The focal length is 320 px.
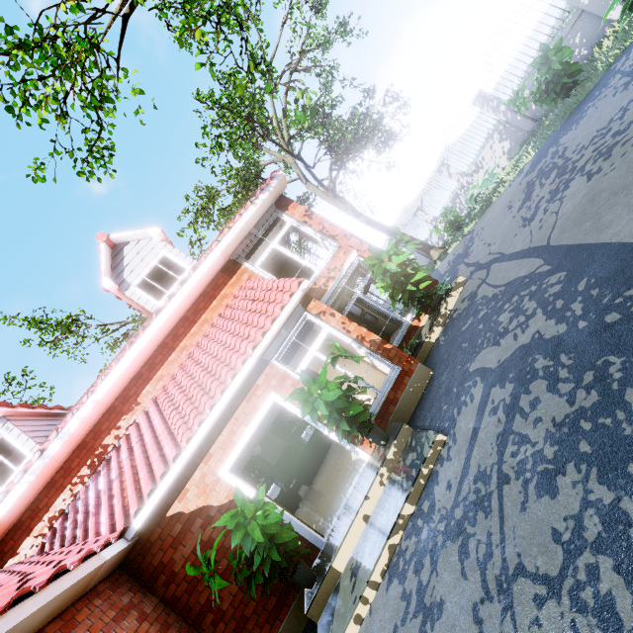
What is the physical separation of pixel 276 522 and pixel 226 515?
2.66 feet

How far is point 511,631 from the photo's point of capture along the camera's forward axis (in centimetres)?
194

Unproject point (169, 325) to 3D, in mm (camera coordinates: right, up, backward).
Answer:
(-3977, -254, -8570)

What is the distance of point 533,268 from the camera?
4.77 meters

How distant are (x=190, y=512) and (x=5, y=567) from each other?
17.2ft

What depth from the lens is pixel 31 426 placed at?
826 cm

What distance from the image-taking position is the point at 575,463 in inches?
86.5

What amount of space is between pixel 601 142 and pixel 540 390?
186 inches

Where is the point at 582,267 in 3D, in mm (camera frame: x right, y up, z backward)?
(2965, 547, -3533)

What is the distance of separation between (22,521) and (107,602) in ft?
15.1

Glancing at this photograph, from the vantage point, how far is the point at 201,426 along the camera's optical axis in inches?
228

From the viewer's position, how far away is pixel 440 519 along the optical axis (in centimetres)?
332

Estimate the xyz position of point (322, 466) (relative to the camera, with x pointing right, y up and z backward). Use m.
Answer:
(0.23, -5.36, -11.33)

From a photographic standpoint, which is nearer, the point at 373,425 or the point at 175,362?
the point at 373,425

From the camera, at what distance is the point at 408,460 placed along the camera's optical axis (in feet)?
15.2

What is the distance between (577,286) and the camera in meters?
3.41

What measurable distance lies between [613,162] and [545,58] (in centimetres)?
542

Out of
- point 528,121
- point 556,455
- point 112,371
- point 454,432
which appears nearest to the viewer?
point 556,455

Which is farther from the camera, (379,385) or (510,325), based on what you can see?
(379,385)

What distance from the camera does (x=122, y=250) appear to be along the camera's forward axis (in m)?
9.44

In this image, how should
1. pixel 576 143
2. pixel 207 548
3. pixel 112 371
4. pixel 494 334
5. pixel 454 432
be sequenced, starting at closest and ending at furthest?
pixel 454 432
pixel 494 334
pixel 207 548
pixel 576 143
pixel 112 371

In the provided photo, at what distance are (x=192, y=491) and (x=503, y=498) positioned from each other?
16.9 feet

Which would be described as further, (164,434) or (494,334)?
(164,434)
